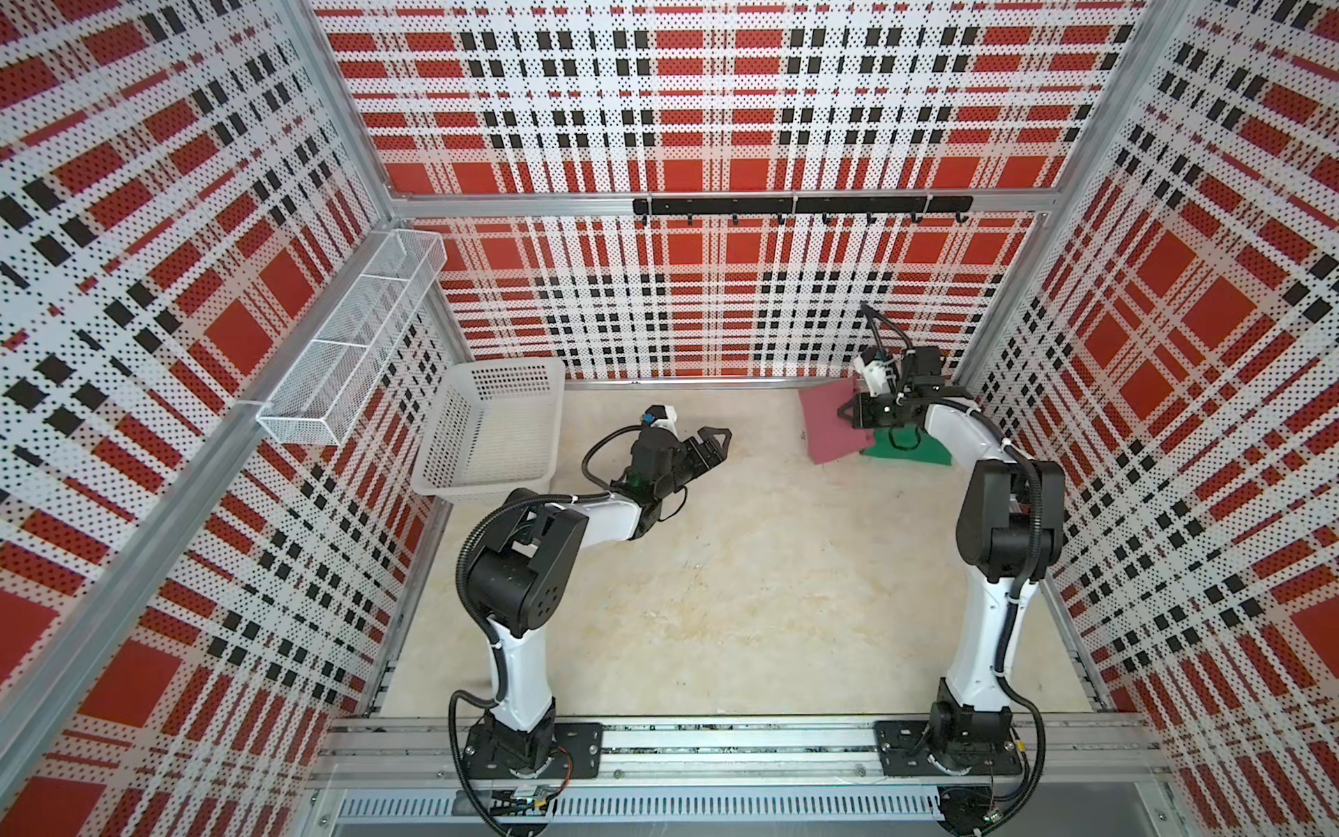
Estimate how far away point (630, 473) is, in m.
0.781
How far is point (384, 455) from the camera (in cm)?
92.4
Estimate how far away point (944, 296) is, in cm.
109.2
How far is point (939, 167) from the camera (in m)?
0.881
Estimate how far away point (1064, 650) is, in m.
0.847
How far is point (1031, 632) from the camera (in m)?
0.871
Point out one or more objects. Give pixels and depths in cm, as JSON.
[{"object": "white plastic laundry basket", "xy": [494, 425], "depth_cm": 115.9}, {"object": "aluminium base rail", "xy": [431, 750], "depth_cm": 76.4}]
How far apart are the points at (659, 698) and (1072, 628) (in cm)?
74.1
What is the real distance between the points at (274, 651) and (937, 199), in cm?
121.4
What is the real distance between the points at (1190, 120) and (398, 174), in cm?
120.6
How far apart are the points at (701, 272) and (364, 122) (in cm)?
61.4
